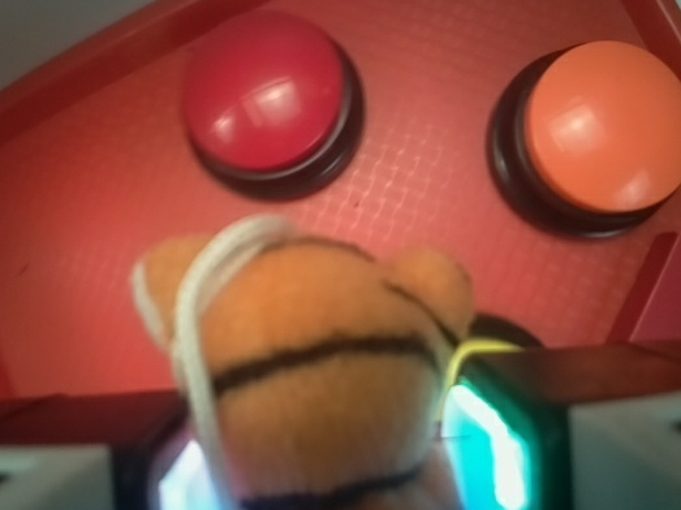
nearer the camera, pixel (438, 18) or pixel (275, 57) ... pixel (275, 57)
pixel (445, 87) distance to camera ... 20.9 cm
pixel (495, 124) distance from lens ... 19.3 cm
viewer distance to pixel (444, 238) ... 20.4 cm
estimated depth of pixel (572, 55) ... 16.9 cm
